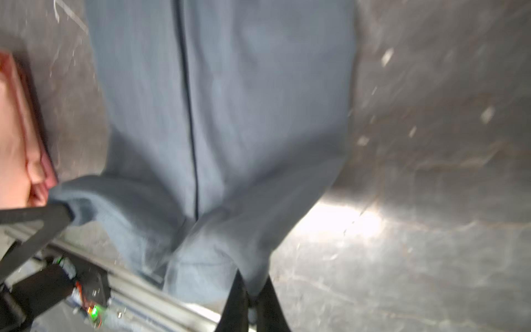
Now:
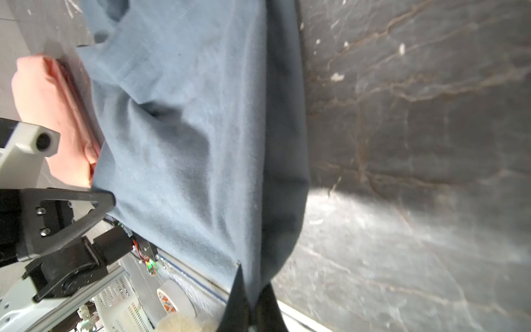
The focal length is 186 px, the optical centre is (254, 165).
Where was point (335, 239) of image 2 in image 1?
[346, 273]
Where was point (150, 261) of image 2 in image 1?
[96, 309]
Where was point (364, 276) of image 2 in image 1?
[369, 306]
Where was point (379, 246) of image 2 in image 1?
[384, 278]
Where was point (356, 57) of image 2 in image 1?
[379, 131]
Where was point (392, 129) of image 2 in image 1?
[402, 186]
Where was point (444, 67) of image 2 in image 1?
[439, 150]
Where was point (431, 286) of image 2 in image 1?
[423, 310]
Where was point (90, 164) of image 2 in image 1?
[32, 184]
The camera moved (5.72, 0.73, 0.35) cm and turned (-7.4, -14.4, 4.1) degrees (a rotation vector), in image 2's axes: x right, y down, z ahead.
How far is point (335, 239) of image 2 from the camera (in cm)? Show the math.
Same point in image 1: (346, 273)
Lens distortion: small, but non-square pixels can throw off triangulation
Depth ≈ 13.0 cm
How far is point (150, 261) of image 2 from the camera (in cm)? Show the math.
Same point in image 1: (96, 309)
Lens distortion: small, but non-square pixels can throw off triangulation
Depth ≈ 41.9 cm
